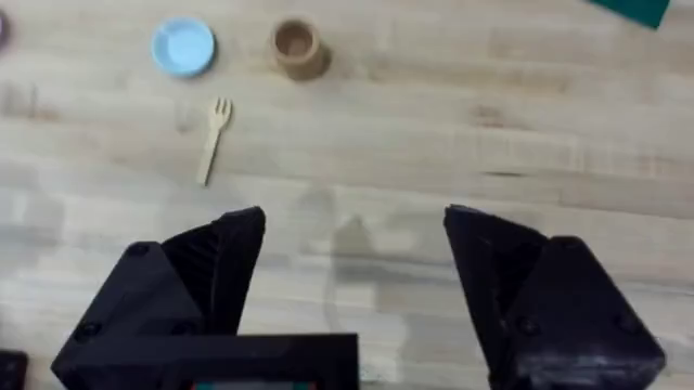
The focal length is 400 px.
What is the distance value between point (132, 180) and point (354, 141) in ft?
0.925

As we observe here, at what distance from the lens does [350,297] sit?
48.2cm

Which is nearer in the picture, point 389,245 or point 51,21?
point 389,245

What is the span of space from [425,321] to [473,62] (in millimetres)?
329

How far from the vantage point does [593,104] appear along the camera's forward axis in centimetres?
49.7

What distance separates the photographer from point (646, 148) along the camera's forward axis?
490 millimetres

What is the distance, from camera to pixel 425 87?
50.3 cm

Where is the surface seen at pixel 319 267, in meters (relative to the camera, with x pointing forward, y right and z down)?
(0.486, -0.040, 0.095)

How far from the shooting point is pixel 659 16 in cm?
50.5

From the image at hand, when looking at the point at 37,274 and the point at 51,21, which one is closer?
the point at 37,274

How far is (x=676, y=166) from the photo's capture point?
0.488 m

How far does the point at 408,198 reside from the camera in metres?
0.490

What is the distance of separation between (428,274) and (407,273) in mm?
26

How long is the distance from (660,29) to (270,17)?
1.641 feet

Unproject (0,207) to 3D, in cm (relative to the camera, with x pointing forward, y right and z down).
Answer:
(49.7, -44.1, 2.2)

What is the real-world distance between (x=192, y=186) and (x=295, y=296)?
187 mm

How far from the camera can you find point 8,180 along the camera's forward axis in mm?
500

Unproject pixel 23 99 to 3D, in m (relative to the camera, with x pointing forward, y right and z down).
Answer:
(0.510, -0.423, -0.117)

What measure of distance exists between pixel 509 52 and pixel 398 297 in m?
0.339

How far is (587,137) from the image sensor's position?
0.493 m
